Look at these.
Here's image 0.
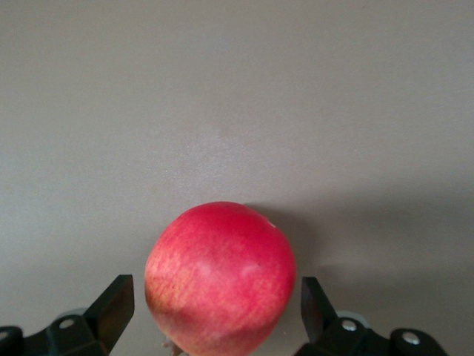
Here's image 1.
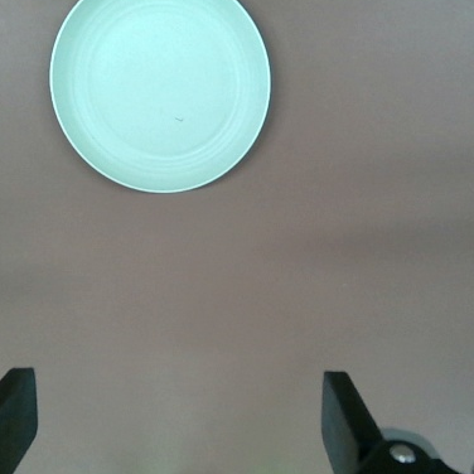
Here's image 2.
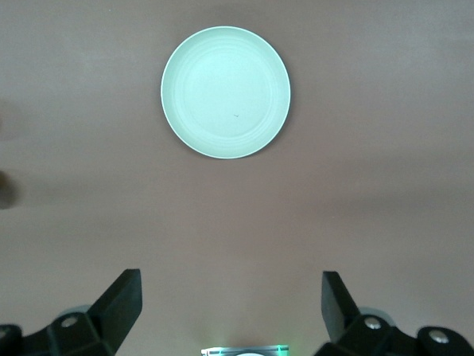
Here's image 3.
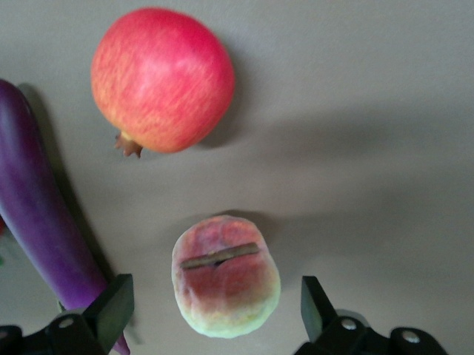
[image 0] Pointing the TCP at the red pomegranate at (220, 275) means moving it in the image up.
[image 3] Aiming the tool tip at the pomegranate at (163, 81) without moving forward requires 2.4 cm left and 10.8 cm up.
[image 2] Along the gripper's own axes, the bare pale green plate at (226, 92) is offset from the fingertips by 3.6 cm left, 14.5 cm up and 41.3 cm forward.
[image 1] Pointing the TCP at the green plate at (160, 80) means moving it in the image up.
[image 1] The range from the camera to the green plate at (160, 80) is 51.9 cm.
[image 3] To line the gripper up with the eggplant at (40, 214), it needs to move 13.3 cm left.
